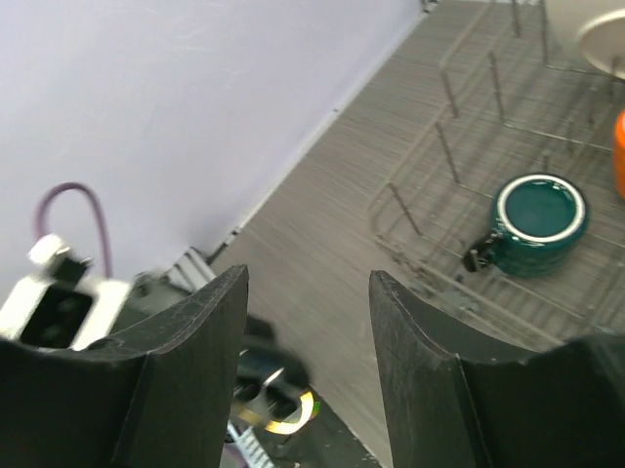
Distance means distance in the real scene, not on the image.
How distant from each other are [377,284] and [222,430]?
0.214ft

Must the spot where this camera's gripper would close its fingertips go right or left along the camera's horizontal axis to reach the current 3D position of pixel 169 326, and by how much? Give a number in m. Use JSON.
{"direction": "left", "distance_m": 0.030}

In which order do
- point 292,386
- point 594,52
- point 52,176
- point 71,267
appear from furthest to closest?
point 52,176, point 594,52, point 71,267, point 292,386

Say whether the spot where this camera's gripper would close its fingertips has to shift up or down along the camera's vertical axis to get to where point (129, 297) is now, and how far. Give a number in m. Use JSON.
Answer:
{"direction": "down", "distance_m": 0.023}

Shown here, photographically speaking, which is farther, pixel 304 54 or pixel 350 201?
pixel 304 54

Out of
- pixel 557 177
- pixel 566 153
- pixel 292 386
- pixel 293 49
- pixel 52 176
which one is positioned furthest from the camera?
pixel 293 49

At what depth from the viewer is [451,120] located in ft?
1.966

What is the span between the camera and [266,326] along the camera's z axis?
28.2 cm

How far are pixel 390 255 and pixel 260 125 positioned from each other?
0.362 metres

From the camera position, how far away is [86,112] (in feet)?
1.756

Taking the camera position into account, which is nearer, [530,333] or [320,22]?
[530,333]

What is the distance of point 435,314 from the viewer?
0.097 meters

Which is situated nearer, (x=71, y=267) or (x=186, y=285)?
(x=71, y=267)

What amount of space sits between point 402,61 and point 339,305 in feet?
1.577

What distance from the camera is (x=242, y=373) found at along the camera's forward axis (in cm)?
19.4

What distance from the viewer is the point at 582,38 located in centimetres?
37.3

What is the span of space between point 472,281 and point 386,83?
42.1 cm

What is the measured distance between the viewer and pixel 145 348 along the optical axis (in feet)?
0.236

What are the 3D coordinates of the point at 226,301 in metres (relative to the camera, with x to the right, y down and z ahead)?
(-0.026, 0.020, 0.112)

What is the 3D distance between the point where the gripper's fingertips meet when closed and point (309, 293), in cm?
42.9

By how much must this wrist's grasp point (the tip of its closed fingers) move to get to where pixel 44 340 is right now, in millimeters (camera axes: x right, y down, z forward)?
(-163, 48, 83)

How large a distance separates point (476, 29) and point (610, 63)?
1.063 feet

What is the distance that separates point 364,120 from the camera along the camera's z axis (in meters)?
0.692

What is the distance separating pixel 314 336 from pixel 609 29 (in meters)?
0.465

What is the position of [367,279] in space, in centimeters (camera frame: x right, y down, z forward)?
(7.5, 6.4, 53.8)

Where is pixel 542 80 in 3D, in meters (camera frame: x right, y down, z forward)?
(0.334, -0.224, 0.552)

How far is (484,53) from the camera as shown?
63.2cm
